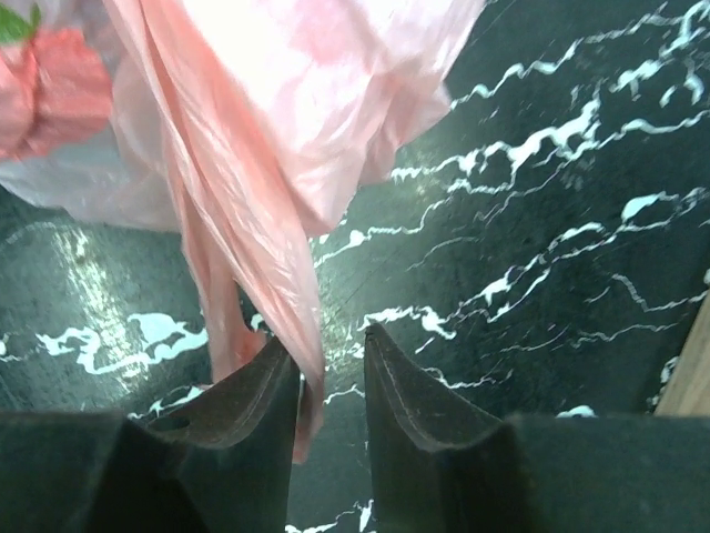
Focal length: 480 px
how much do we shift the wrist sideways to center the fingers on the bag seen at 203,122
Answer in millimeters.
Answer: left 28 mm
Report the distance the bag seen at 203,122 lies ahead of the fingertips along the gripper's heading. Answer in millimeters.
Answer: 16 mm
